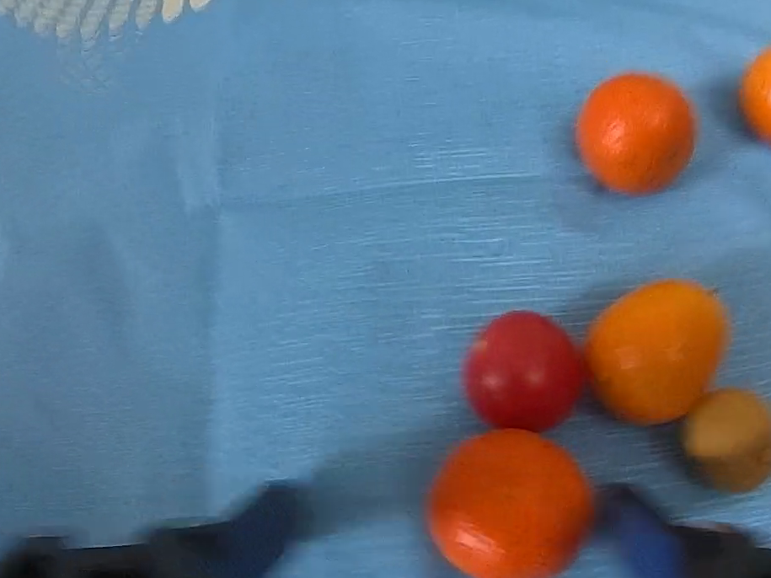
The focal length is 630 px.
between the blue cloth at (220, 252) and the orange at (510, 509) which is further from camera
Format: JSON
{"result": "blue cloth"}
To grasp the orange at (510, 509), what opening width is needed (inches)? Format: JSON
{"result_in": 1.4}
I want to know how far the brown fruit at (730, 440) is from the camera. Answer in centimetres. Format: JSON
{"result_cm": 14.3}
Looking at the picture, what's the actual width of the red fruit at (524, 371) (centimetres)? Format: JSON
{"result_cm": 2.9}
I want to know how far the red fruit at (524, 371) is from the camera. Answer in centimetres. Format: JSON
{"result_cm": 14.8}
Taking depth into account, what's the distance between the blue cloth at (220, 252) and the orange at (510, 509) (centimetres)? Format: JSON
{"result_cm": 11.5}
